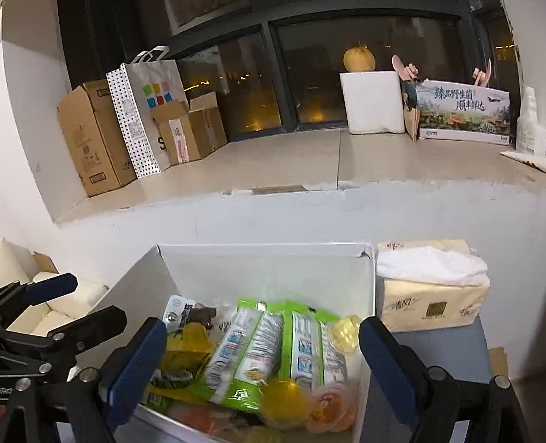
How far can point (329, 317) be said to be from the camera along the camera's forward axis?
294mm

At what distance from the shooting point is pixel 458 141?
52.8 cm

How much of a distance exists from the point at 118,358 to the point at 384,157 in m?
0.516

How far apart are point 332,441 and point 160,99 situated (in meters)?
0.993

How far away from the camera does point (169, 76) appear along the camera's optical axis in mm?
816

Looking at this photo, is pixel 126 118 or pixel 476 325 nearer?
pixel 476 325

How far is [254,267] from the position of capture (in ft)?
0.996

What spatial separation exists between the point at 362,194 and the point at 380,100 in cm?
40.2

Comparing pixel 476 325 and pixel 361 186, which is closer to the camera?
pixel 476 325

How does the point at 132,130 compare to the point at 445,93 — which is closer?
the point at 445,93

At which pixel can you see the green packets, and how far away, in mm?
[265, 349], 252 mm

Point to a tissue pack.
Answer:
(430, 290)

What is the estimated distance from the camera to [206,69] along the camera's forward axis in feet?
2.847

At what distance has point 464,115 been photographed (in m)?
0.496

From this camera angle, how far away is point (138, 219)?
530 mm

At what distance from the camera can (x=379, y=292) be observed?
267 millimetres

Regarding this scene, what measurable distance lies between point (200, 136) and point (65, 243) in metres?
0.606

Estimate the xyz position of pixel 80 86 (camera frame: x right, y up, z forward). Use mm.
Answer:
(-600, 455, 575)

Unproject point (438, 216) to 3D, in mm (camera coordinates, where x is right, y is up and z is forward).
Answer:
(264, 15, 356)
